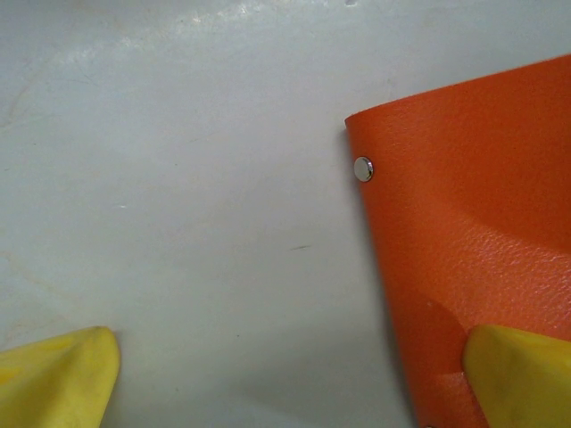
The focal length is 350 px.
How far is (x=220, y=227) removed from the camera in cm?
9.6

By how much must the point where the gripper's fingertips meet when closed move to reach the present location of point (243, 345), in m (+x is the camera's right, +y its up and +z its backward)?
(-0.014, -0.002, -0.004)

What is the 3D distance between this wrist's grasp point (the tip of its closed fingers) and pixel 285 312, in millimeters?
9

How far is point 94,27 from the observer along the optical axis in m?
0.092

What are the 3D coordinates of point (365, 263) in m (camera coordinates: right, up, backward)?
(0.022, -0.014, -0.099)

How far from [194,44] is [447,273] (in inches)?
3.53

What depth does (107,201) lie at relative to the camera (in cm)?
9.4

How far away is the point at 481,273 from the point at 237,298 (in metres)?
0.064

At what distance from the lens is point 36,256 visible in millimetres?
93

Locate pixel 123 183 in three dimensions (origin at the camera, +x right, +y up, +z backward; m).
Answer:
(-0.044, 0.008, -0.094)

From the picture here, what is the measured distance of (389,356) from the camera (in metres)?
0.101

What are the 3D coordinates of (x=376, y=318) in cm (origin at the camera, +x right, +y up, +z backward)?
(2.6, -3.0, -10.0)

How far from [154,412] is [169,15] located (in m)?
0.109

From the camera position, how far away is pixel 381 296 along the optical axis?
3.93 inches

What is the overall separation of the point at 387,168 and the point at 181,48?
0.208 ft

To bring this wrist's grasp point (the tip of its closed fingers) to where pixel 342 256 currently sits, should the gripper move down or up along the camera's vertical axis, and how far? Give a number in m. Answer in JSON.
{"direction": "up", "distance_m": 0.023}

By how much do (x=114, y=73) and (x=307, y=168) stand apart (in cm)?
5.8

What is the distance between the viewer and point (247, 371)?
0.322ft

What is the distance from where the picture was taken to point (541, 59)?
10.1cm

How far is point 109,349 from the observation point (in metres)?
0.090

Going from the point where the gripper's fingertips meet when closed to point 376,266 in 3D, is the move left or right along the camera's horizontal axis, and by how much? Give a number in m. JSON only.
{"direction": "right", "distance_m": 0.024}

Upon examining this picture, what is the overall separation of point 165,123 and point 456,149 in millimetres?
76
